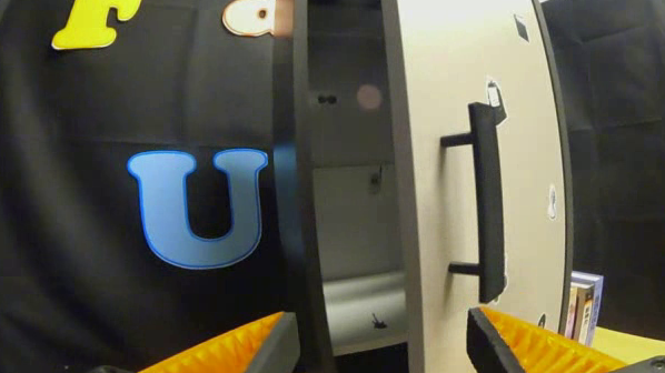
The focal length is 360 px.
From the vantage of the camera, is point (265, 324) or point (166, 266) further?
point (166, 266)

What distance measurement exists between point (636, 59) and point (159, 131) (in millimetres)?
1458

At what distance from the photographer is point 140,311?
0.707m

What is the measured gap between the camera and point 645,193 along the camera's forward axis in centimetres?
83.7

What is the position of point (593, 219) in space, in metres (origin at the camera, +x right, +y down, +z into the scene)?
(0.900, 0.161, 1.000)

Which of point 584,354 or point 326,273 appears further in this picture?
point 326,273

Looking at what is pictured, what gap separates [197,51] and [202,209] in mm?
427

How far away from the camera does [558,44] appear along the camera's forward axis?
103.8 centimetres

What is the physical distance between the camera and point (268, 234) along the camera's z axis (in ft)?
2.651

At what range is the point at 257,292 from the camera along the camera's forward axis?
0.799 m

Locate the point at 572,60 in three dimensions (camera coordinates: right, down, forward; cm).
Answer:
(87.1, -50.7, 100.6)

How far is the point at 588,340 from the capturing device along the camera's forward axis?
1.869ft

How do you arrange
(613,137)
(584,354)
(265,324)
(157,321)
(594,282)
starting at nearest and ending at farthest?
(584,354) → (265,324) → (594,282) → (157,321) → (613,137)

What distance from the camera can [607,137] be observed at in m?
0.938

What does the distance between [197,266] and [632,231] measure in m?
1.306

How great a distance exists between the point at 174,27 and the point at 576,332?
1220 millimetres

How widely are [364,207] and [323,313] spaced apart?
1.168 feet

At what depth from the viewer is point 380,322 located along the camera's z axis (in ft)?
1.478

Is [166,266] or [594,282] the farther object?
[166,266]

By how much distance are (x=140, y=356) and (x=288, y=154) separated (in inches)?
29.81

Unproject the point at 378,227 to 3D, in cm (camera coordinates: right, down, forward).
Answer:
(9.0, 9.2, 69.5)

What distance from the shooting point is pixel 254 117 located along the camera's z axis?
0.816 metres

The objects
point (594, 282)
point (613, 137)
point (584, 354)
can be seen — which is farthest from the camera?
point (613, 137)
